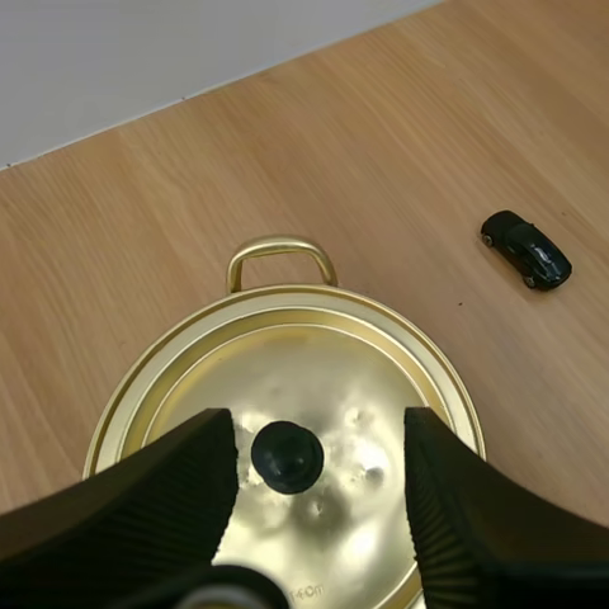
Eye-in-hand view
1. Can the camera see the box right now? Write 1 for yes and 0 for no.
0
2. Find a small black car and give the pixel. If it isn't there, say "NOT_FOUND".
(x=527, y=249)
